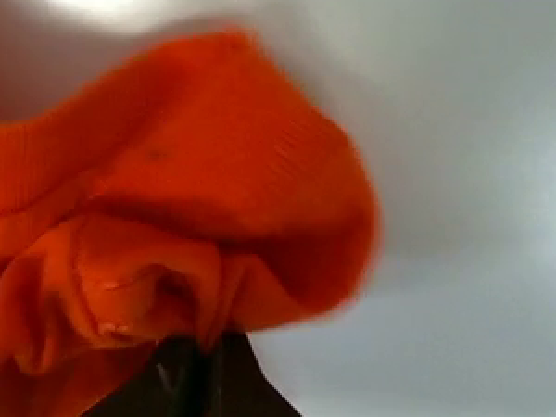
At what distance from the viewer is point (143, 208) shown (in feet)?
0.409

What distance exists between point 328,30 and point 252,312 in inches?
1.99

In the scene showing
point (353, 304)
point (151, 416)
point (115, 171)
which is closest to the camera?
point (151, 416)

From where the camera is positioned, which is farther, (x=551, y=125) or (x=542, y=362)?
(x=542, y=362)

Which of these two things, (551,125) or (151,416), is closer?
(151,416)

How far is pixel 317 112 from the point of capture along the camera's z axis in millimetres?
128

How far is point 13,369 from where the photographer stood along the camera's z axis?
5.03 inches

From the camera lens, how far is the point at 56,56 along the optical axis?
13.2 centimetres

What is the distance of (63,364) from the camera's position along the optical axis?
0.429 feet

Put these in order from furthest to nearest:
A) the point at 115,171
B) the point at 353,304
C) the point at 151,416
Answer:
the point at 353,304 > the point at 115,171 > the point at 151,416

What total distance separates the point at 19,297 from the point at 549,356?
10.7 centimetres

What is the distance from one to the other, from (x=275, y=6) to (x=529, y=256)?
0.223 feet

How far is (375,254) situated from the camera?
14.2 cm

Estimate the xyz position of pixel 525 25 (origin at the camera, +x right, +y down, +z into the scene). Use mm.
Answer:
(41, -30, 124)

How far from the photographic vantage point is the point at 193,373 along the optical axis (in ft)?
0.357

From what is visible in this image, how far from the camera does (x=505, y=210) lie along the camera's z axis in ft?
0.455

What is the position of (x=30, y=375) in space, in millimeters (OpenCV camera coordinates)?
(-45, 30, 128)

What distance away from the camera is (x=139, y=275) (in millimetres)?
120

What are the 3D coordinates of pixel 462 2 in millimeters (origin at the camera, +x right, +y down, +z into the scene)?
(30, -34, 123)

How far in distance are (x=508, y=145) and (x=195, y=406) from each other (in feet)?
0.243

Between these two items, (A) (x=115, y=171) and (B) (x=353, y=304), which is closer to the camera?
(A) (x=115, y=171)

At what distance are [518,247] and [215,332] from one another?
0.060 meters

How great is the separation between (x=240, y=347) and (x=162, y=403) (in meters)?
0.029
